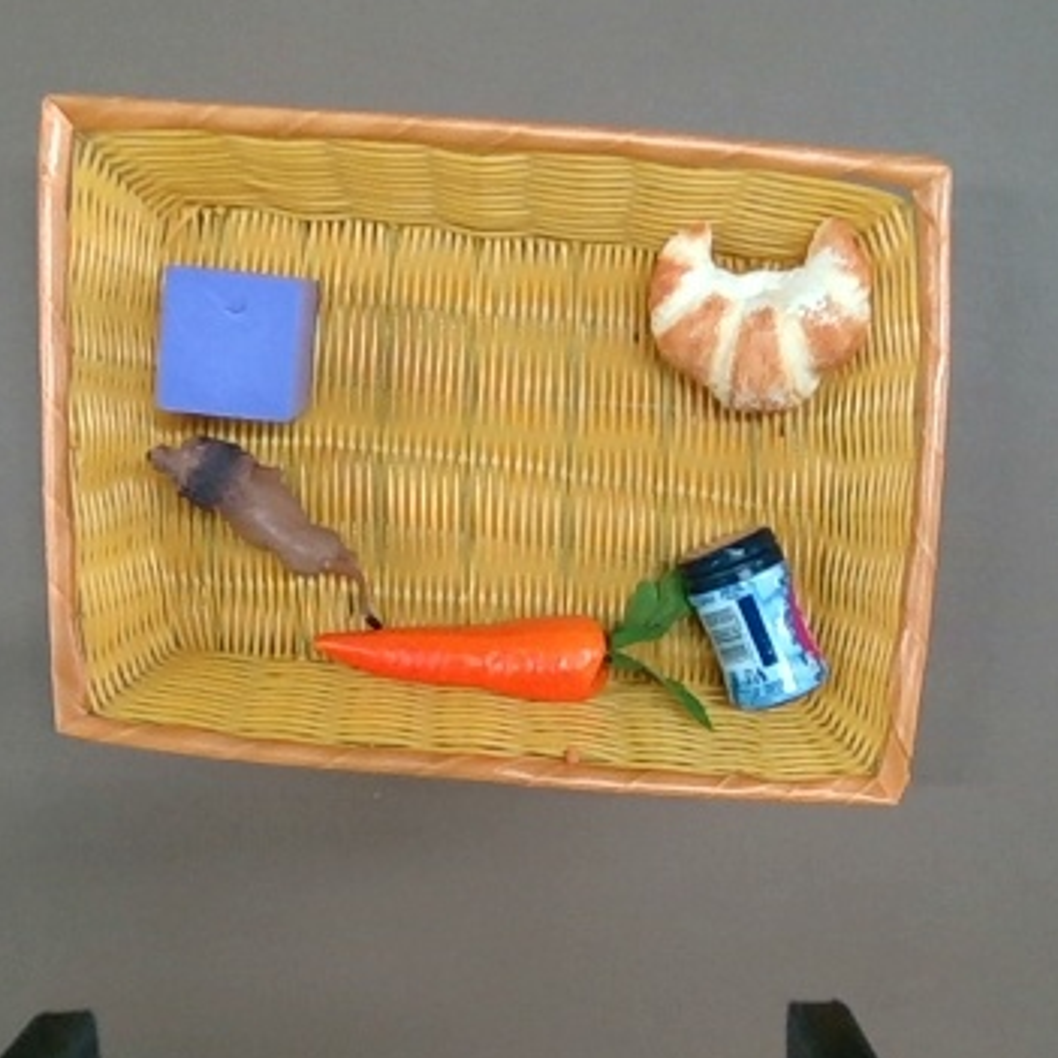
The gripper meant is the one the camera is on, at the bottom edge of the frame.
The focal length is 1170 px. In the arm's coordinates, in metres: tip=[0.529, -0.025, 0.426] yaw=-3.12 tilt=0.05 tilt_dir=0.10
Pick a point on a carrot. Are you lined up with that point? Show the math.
Carrot: pixel (556, 655)
Going straight down, the gripper lands at: (534, 622)
Gap right in the image ≈ 0.011 m
Gap up in the image ≈ -0.014 m
Image right, in the arm's axes = (cos(yaw), sin(yaw)) = (cos(-3.12), sin(-3.12)) = (-1.000, -0.022)
Image up, in the arm's axes = (-sin(yaw), cos(yaw)) = (0.022, -1.000)
Move = gap right × image right + gap up × image up = 0.011 × (-1.000, -0.022) + (-0.014) × (0.022, -1.000) = (-0.011, 0.014) m
Target = tip + move = (0.529, -0.025) + (-0.011, 0.014) = (0.518, -0.011) m
Length of the move = √((-0.011)² + 0.014²) = 0.018 m
Lined up (within 0.02 m)? 0.018 < 0.02, so yes
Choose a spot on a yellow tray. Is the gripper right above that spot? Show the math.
Yellow tray: pixel (501, 444)
Going straight down, the gripper lands at: (534, 622)
Gap right in the image ≈ -0.015 m
Gap up in the image ≈ 0.085 m
Image right, in the arm's axes = (cos(yaw), sin(yaw)) = (cos(-3.12), sin(-3.12)) = (-1.000, -0.022)
Image up, in the arm's axes = (-sin(yaw), cos(yaw)) = (0.022, -1.000)
Move = gap right × image right + gap up × image up = -0.015 × (-1.000, -0.022) + 0.085 × (0.022, -1.000) = (0.017, -0.085) m
Target = tip + move = (0.529, -0.025) + (0.017, -0.085) = (0.546, -0.110) m
Length of the move = √(0.017² + (-0.085)²) = 0.087 m
Lined up (within 0.02 m)? 0.087 ≥ 0.02, so no
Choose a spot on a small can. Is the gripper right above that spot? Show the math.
Small can: pixel (743, 595)
Going straight down, the gripper lands at: (534, 622)
Gap right in the image ≈ 0.096 m
Gap up in the image ≈ 0.016 m
Image right, in the arm's axes = (cos(yaw), sin(yaw)) = (cos(-3.12), sin(-3.12)) = (-1.000, -0.022)
Image up, in the arm's axes = (-sin(yaw), cos(yaw)) = (0.022, -1.000)
Move = gap right × image right + gap up × image up = 0.096 × (-1.000, -0.022) + 0.016 × (0.022, -1.000) = (-0.096, -0.018) m
Target = tip + move = (0.529, -0.025) + (-0.096, -0.018) = (0.433, -0.043) m
Length of the move = √((-0.096)² + (-0.018)²) = 0.098 m
Lined up (within 0.02 m)? 0.098 ≥ 0.02, so no
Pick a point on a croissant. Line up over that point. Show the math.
Croissant: pixel (755, 336)
Going straight down, the gripper lands at: (534, 622)
Gap right in the image ≈ 0.100 m
Gap up in the image ≈ 0.132 m
Image right, in the arm's axes = (cos(yaw), sin(yaw)) = (cos(-3.12), sin(-3.12)) = (-1.000, -0.022)
Image up, in the arm's axes = (-sin(yaw), cos(yaw)) = (0.022, -1.000)
Move = gap right × image right + gap up × image up = 0.100 × (-1.000, -0.022) + 0.132 × (0.022, -1.000) = (-0.097, -0.134) m
Target = tip + move = (0.529, -0.025) + (-0.097, -0.134) = (0.432, -0.159) m
Length of the move = √((-0.097)² + (-0.134)²) = 0.165 m
Lined up to begin with (within 0.02 m)? 0.165 ≥ 0.02, so no
